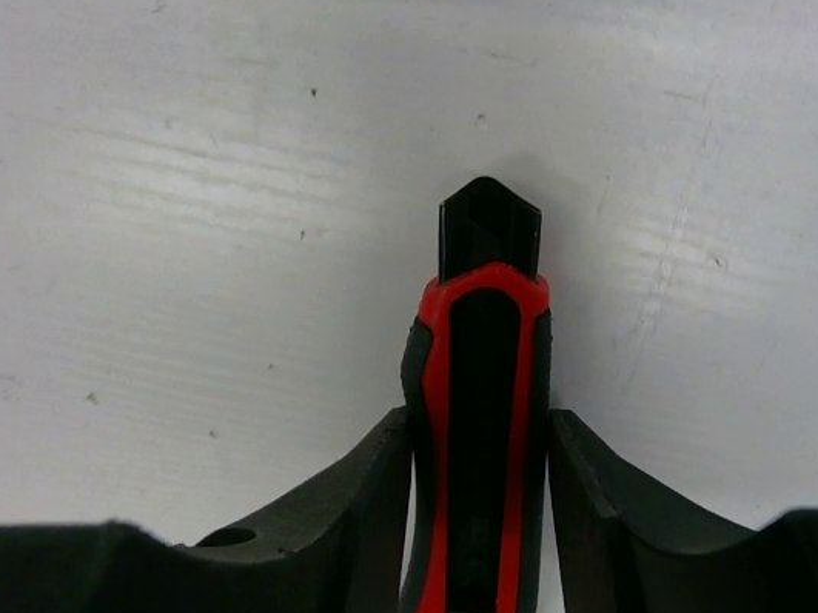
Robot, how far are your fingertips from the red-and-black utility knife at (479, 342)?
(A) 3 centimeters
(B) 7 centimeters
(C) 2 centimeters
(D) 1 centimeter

A

